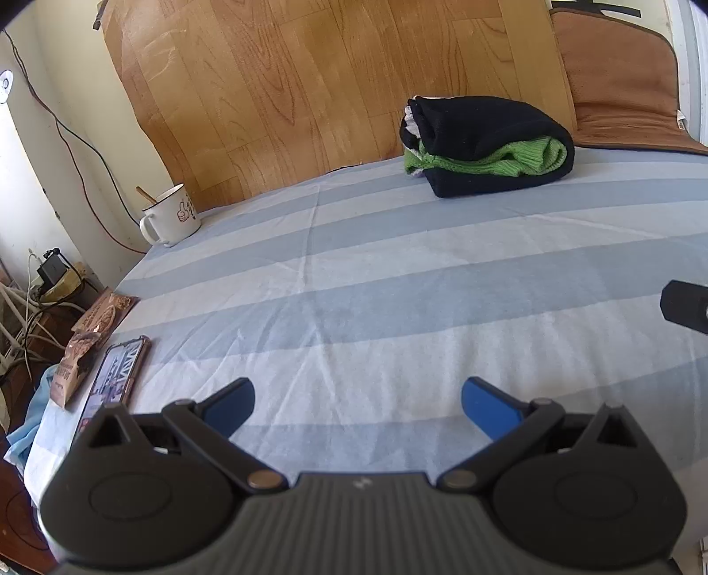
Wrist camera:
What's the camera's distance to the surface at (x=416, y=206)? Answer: 33.3 cm
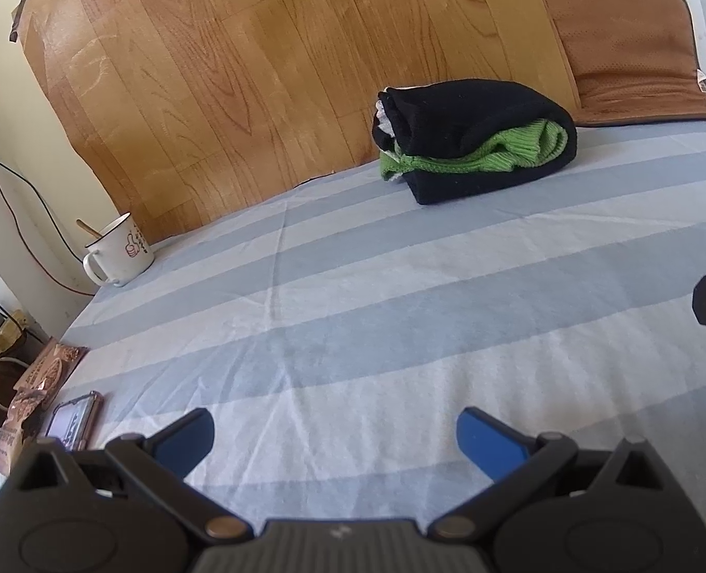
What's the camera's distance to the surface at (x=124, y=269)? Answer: 49.6 cm
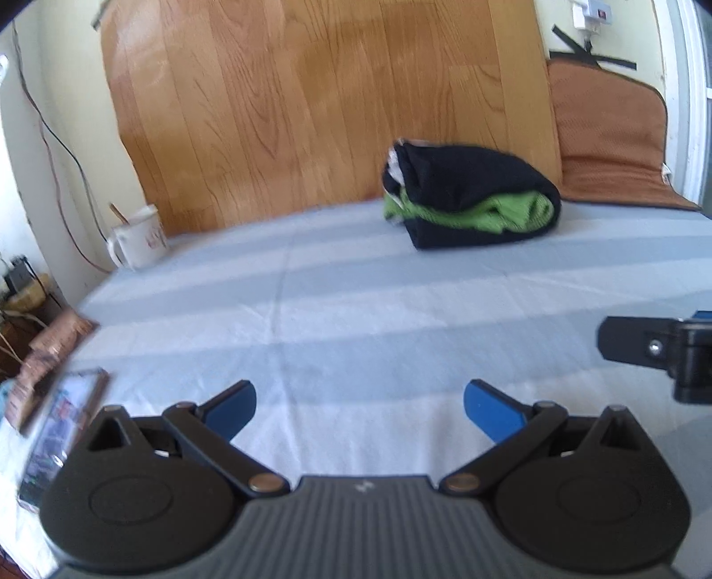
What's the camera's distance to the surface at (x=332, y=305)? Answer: 28.2 cm
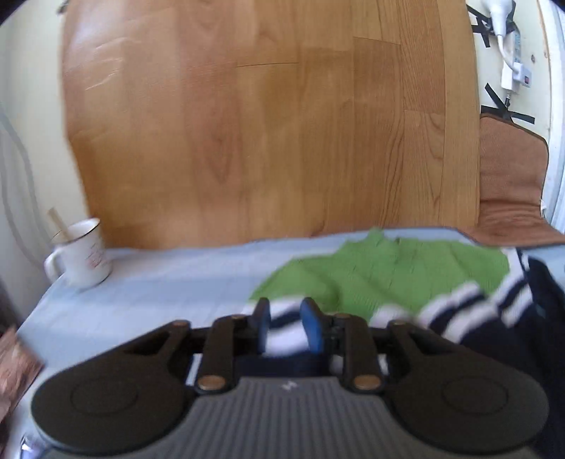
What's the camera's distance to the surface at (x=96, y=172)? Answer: 35.8 cm
